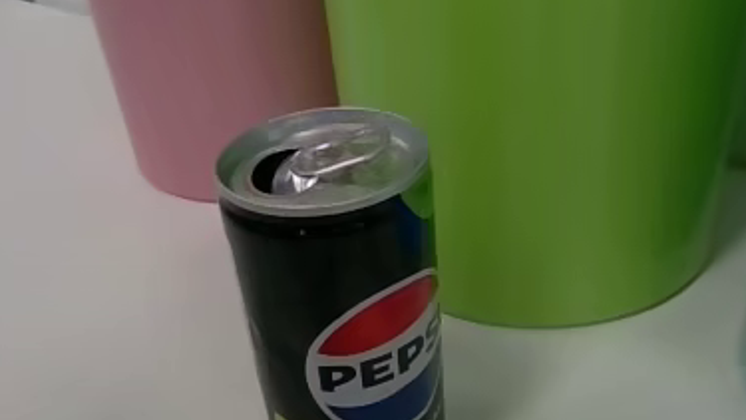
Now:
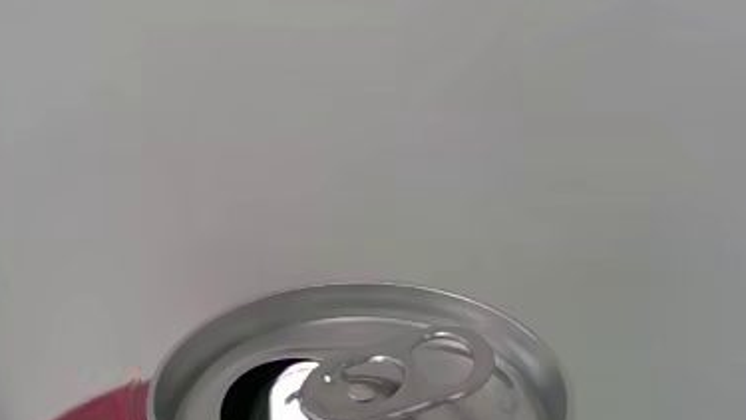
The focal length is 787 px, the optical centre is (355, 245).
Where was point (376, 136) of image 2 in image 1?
out of view
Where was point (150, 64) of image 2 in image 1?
out of view
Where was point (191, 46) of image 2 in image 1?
out of view
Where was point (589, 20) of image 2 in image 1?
out of view
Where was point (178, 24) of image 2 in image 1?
out of view
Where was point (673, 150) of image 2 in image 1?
out of view
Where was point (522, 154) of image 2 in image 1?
out of view
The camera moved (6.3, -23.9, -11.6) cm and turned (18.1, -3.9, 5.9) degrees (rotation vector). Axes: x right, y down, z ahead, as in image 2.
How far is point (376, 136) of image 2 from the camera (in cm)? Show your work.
Match in image 1: out of view, so can't triangulate
Estimated depth ~ 42.6 cm
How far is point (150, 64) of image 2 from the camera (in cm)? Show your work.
Match in image 1: out of view, so can't triangulate
Estimated depth ~ 53.9 cm
